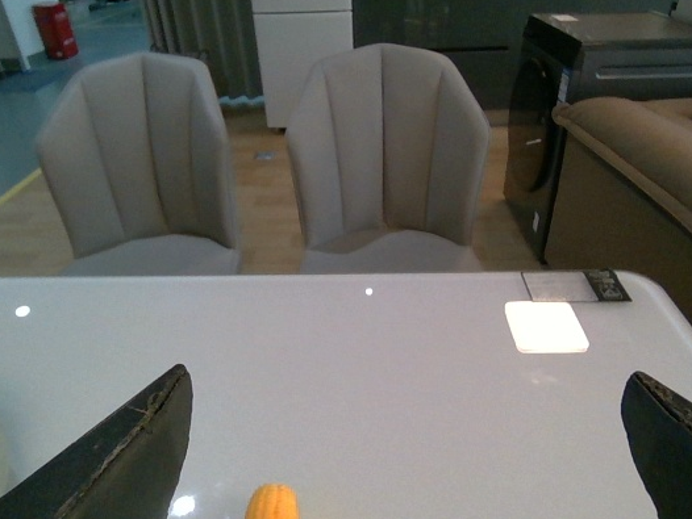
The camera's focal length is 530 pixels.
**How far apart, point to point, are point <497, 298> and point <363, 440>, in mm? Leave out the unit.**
303

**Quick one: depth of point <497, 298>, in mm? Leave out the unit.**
716

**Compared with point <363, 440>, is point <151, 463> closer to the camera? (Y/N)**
Y

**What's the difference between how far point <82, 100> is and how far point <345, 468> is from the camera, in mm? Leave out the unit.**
800

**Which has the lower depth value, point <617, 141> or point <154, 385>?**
point <154, 385>

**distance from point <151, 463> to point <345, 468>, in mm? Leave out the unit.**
439

